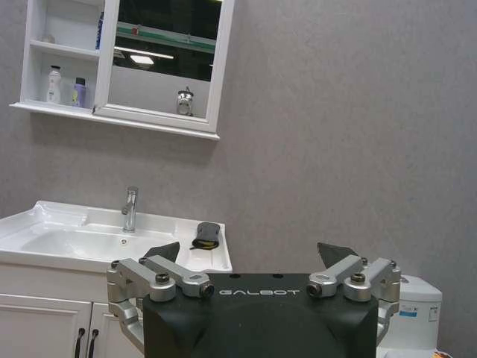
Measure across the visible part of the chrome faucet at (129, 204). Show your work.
Physical size ≈ 18.7 cm
Edge pixels: (127, 232), (131, 187)
Apparent size = √((131 − 127)² + (232 − 187)²) = 45 px
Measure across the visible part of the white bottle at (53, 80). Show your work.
Physical size ≈ 13.7 cm
Edge pixels: (53, 66), (53, 102)
Apparent size = 102 − 66 = 36 px
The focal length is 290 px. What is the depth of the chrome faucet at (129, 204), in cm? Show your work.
Depth = focal length × physical size / apparent size = 290 × 18.7 / 45 = 120.5 cm
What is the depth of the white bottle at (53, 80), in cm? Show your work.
Depth = focal length × physical size / apparent size = 290 × 13.7 / 36 = 110.4 cm
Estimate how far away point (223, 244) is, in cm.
108.1
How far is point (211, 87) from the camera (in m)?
1.094
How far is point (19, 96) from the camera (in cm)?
116.2
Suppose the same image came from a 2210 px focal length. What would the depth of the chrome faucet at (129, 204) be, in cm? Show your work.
Depth = focal length × physical size / apparent size = 2210 × 18.7 / 45 = 918.4 cm
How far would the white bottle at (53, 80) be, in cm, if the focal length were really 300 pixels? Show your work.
Depth = focal length × physical size / apparent size = 300 × 13.7 / 36 = 114.2 cm
